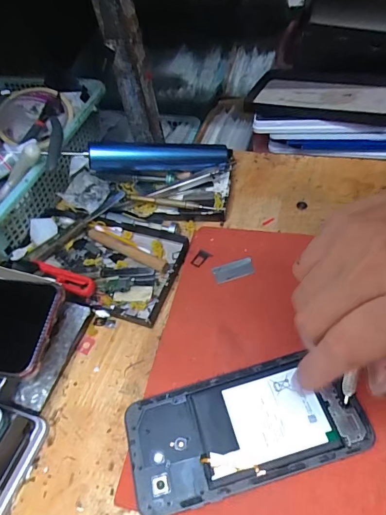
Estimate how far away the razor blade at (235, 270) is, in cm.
36.1
